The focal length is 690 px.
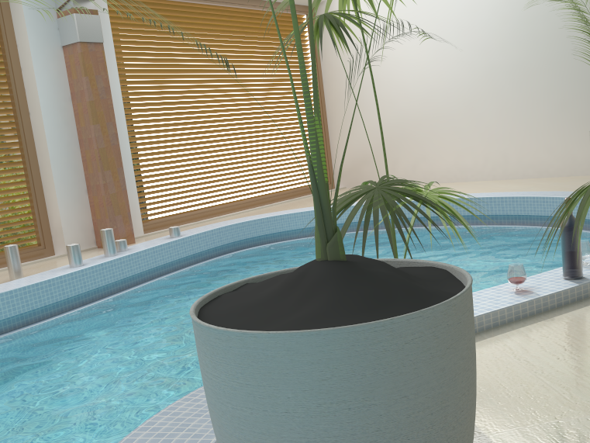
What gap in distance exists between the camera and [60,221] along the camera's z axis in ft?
24.6

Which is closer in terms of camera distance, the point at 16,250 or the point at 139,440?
the point at 139,440

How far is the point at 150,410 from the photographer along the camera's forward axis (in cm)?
345

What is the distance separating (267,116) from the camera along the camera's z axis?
10.8m

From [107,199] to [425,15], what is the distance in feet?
18.1

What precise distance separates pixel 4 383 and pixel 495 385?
3.01 metres

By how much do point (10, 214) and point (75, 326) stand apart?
12.2 metres

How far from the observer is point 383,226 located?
834cm

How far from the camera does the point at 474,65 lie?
986 centimetres

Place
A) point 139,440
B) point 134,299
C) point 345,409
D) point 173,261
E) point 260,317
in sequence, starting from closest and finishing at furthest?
point 345,409 → point 260,317 → point 139,440 → point 134,299 → point 173,261

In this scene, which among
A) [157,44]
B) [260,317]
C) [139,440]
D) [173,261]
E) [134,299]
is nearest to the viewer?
[260,317]

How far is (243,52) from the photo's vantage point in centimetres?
1044

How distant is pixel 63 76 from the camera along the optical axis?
24.7 ft

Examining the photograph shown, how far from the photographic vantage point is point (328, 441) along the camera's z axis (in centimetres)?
134

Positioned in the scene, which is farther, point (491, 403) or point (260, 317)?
point (491, 403)

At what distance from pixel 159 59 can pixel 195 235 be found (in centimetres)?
293

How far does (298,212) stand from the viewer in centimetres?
829

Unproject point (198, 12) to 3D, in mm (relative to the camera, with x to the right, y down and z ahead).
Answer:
(-1321, -2879, 9683)

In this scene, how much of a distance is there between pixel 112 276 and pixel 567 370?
4.61 m

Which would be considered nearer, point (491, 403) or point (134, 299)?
point (491, 403)

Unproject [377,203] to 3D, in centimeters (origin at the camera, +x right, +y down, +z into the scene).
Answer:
(25, -5, 211)

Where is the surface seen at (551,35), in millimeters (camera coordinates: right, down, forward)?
(3444, -2498, 9118)

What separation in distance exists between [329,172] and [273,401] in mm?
10391
